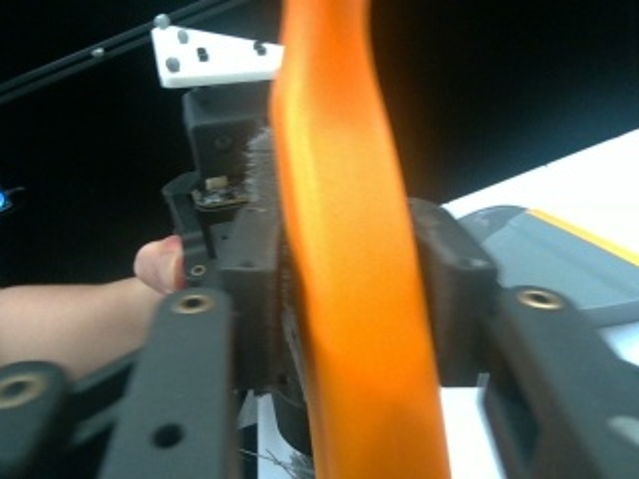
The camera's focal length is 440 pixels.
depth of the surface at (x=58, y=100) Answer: 97.4 centimeters
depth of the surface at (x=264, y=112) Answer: 17.4 centimeters
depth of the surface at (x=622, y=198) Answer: 41.0 centimeters
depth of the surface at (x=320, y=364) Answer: 7.6 centimeters
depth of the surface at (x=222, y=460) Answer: 4.3 centimeters
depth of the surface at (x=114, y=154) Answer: 104.3 centimeters
